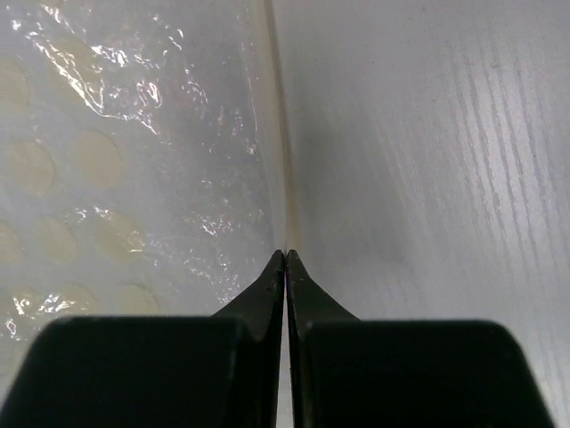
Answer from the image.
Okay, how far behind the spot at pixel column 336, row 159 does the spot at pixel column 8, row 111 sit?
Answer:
Approximately 2.3cm
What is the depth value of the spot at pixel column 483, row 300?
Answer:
Approximately 15.3cm
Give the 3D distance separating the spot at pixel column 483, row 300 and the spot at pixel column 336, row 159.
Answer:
Approximately 9.0cm
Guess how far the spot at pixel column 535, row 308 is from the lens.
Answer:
Approximately 14.9cm
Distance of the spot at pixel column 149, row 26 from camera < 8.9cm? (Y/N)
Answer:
N
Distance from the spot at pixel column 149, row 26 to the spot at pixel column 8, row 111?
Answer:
Approximately 9.0cm
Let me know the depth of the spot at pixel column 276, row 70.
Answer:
Approximately 14.3cm
